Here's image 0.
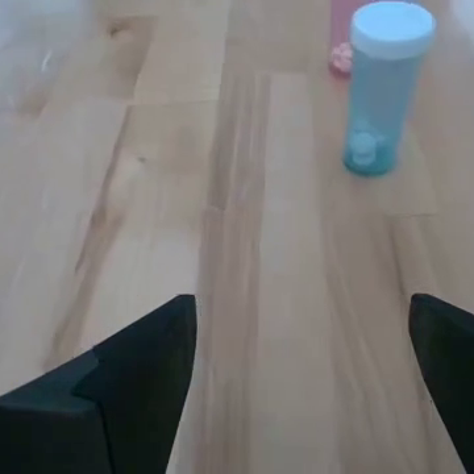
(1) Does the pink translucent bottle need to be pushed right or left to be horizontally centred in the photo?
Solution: Left.
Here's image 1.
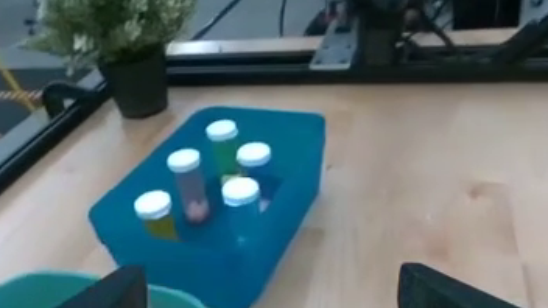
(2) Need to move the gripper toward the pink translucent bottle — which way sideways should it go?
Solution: Left.
